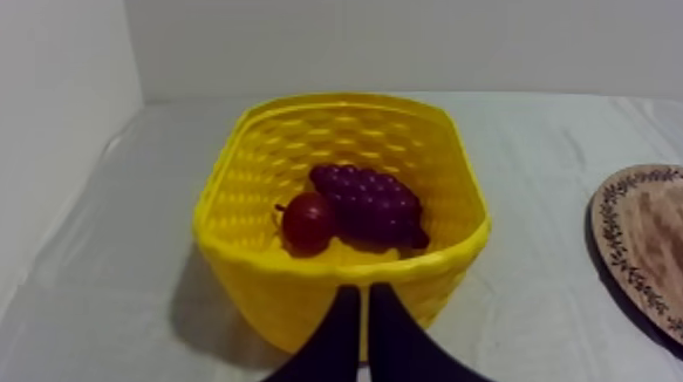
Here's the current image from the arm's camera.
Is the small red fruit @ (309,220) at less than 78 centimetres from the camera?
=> yes
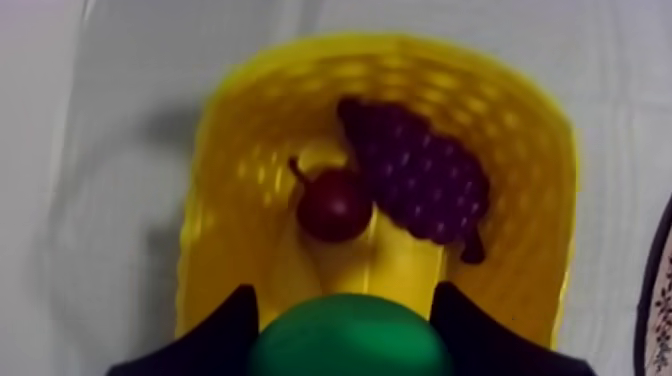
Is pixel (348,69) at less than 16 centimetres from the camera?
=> no
